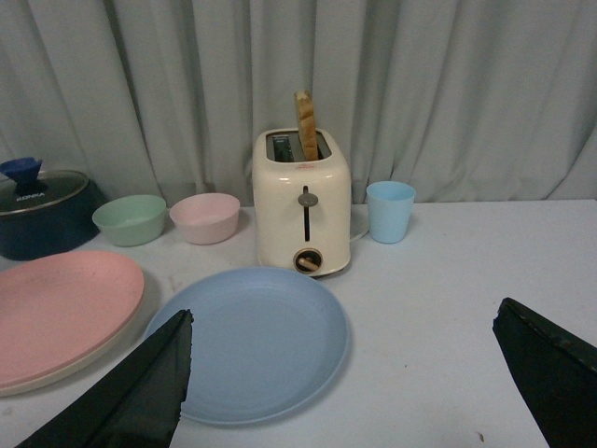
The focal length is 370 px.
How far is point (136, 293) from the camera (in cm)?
47.2
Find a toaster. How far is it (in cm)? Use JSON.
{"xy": [301, 196], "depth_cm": 44.8}
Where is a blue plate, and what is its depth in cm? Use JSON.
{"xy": [270, 329], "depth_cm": 44.3}
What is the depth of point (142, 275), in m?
0.487
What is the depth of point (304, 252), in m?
0.494
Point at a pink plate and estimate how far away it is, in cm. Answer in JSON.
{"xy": [67, 303], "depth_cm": 48.7}
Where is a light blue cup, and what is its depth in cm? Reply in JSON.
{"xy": [386, 231], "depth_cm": 59.4}
